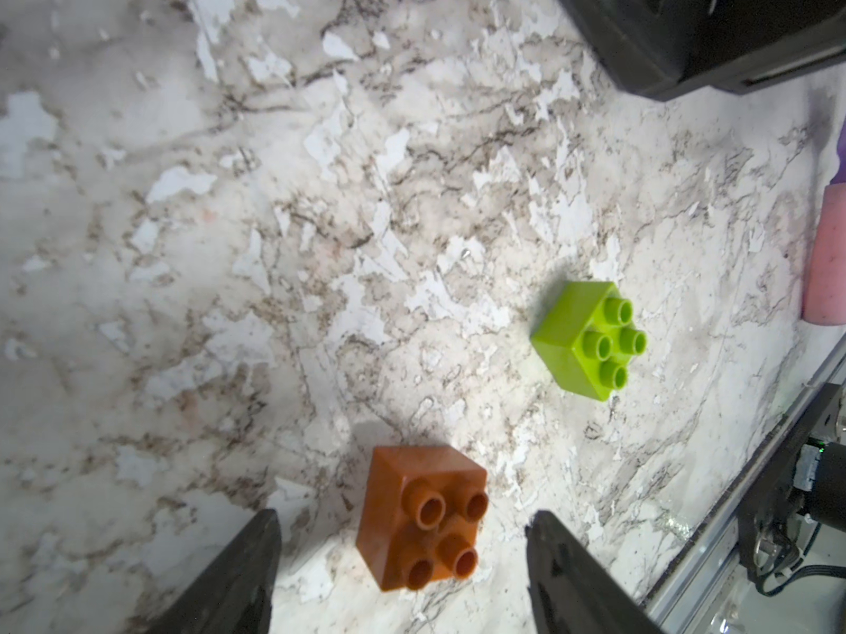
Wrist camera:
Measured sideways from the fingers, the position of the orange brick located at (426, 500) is 0.7 cm right.
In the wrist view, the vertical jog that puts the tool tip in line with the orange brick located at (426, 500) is 0.6 cm up.
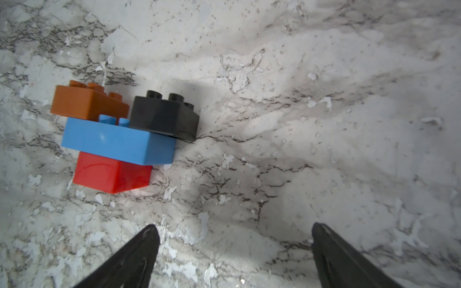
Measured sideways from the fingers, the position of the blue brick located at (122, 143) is 6.7 cm left.
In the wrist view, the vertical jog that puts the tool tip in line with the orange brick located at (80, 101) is 6.3 cm up.
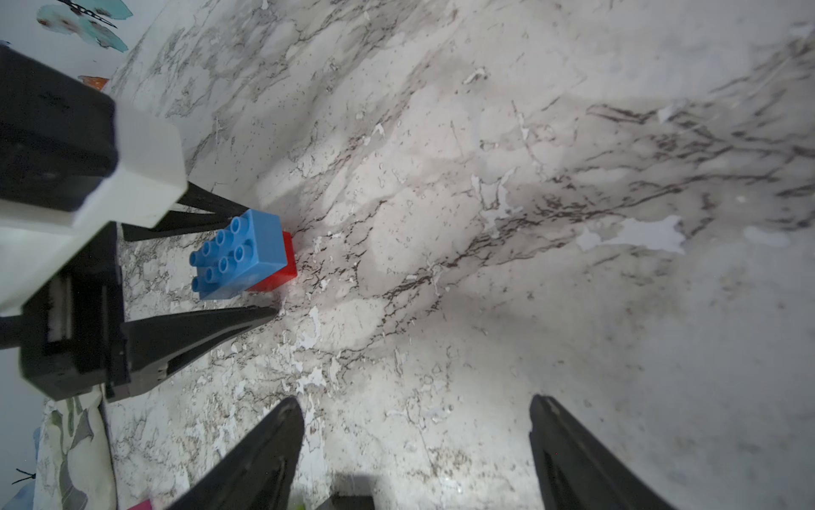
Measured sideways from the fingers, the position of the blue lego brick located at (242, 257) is 9.7 cm left.
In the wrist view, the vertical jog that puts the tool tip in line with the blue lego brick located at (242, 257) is 1.3 cm up.
